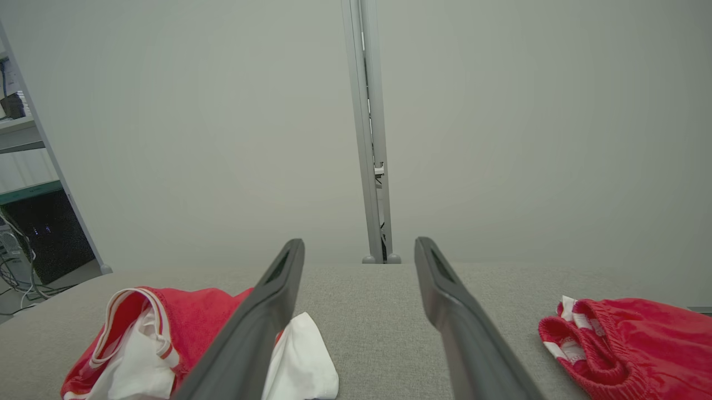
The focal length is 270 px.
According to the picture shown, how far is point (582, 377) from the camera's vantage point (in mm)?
211

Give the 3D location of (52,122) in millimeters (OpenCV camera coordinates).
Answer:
(-897, -227, 774)

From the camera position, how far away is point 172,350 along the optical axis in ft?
0.71

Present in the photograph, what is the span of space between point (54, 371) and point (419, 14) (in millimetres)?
819

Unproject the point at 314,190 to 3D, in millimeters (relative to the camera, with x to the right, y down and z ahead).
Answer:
(-106, -21, 734)

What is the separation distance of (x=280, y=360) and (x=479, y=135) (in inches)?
23.40

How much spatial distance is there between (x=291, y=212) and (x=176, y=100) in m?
0.42

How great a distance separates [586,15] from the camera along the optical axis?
1.701 ft

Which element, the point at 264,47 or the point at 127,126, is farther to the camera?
the point at 127,126

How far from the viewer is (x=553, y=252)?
0.68 meters

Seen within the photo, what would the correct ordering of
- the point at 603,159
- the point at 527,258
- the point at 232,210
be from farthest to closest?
the point at 232,210, the point at 527,258, the point at 603,159

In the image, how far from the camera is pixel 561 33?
53.7 cm

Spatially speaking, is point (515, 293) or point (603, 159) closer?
point (515, 293)

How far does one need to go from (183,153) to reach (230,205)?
0.19 m

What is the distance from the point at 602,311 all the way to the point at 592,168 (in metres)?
0.49

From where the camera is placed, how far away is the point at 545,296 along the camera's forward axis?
342mm

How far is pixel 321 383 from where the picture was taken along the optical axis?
24.1 cm

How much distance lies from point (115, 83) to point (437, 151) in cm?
86.4

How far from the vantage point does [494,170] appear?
0.65 m

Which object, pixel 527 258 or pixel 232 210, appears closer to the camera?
pixel 527 258

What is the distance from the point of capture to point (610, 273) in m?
0.38

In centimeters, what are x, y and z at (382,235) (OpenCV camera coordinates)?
(7.9, 10.3, 76.0)

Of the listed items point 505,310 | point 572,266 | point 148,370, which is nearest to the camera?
point 148,370
